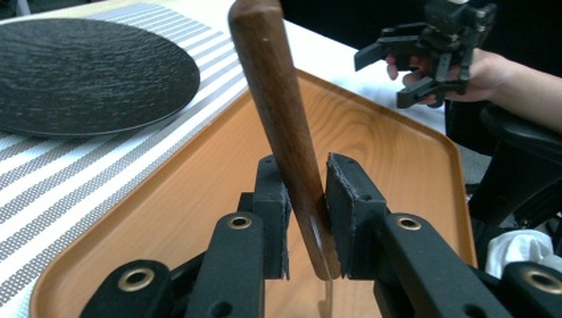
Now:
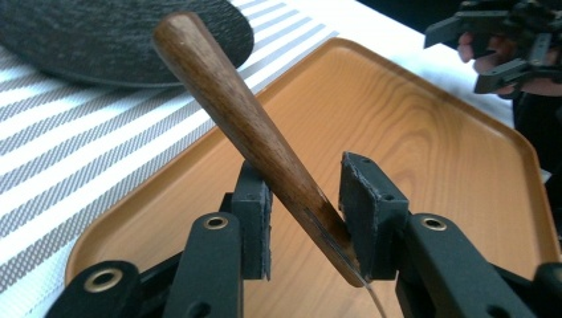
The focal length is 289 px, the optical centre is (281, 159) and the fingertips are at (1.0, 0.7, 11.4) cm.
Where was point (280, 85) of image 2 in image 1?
[224, 119]
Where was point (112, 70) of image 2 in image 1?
[67, 122]
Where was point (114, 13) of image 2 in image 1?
[69, 67]
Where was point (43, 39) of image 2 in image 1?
[1, 100]
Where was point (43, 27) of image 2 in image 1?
[1, 88]
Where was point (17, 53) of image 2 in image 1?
out of view
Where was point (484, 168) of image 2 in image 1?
[414, 172]
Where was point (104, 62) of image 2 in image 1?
[60, 115]
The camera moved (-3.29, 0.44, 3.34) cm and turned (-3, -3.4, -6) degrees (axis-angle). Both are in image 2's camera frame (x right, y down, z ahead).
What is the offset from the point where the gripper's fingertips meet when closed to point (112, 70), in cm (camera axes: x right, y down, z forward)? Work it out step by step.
In image 1: (67, 122)
Lens distortion: small
Corrected for the turn = (67, 122) rotated by (3, 3.4, 6) degrees = (96, 88)
Disparity in y = 88 - 70 = 18 px
Pixels from centre = 88 - 159 = -71 px
Depth = (focal length × move down - pixels from centre × move ahead) / disparity = (289 × 0.44 - (-71) × 3.34) / 18 = (127.16 - (-237.14)) / 18 = 364.3 / 18 = 20.2 cm
Right of the camera ≈ -12.0 cm
Down from the camera ≈ -6.3 cm
Offset = (right, down, depth) - fingertips = (-12.0, -6.3, 20.2) - (1.0, 0.7, 11.4) = (-13.0, -7.0, 8.8) cm
Would the fingertips close on that exact spot? no
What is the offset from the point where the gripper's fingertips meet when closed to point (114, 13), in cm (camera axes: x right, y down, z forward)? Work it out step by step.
In image 1: (69, 67)
Lens distortion: small
Corrected for the turn = (69, 67) rotated by (3, 3.4, 6) degrees = (102, 34)
Disparity in y = 34 - 13 = 21 px
Pixels from centre = 34 - 159 = -125 px
Depth = (focal length × move down - pixels from centre × move ahead) / disparity = (289 × 0.44 - (-125) × 3.34) / 21 = (127.16 - (-417.5)) / 21 = 544.66 / 21 = 25.9 cm
Right of the camera ≈ -15.1 cm
Down from the camera ≈ -13.2 cm
Offset = (right, down, depth) - fingertips = (-15.1, -13.2, 25.9) - (1.0, 0.7, 11.4) = (-16.1, -13.9, 14.5) cm
Would the fingertips close on that exact spot? no
